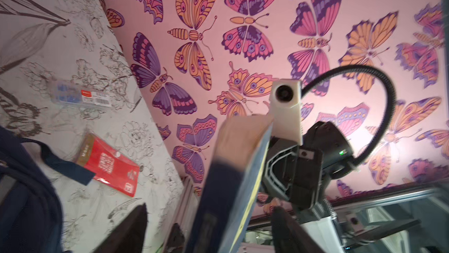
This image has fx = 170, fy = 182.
Pushing the red packet located at (115, 170) from its left side in the image, would it travel toward the edge or the middle of the photo? the middle
If a box is put right beside the red packet located at (115, 170) on its left-hand side in the picture, is it horizontally closer to the book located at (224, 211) than the red packet located at (115, 170) is? no
With only the camera's flash lighting them and equally reflective surfaces, which should I tell someone will look brighter, the book or the red packet located at (115, 170)? the book
If pixel size alone were used to judge real size, would that method underestimate or overestimate the book relative to the red packet located at (115, 170)? overestimate
Counting pixel columns from the left edge, does the bag located at (15, 205) come after the middle column? no
Which side should I shove the bag located at (15, 205) from, left or right, so it slides out of the frame across the more distant side edge? left
